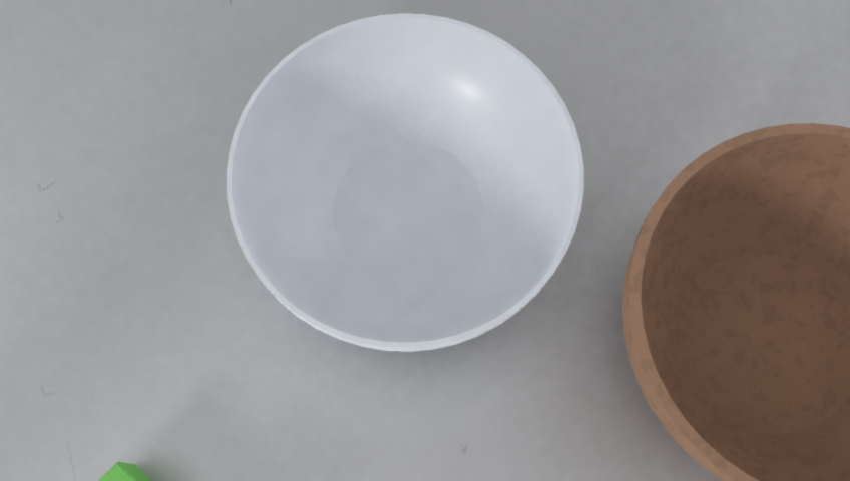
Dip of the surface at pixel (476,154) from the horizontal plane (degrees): 29°
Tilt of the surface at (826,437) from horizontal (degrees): 44°
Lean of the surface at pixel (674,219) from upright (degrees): 22°
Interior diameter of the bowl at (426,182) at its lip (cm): 9.9 centimetres
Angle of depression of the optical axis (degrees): 73°
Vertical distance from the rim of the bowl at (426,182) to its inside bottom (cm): 3.4 centimetres
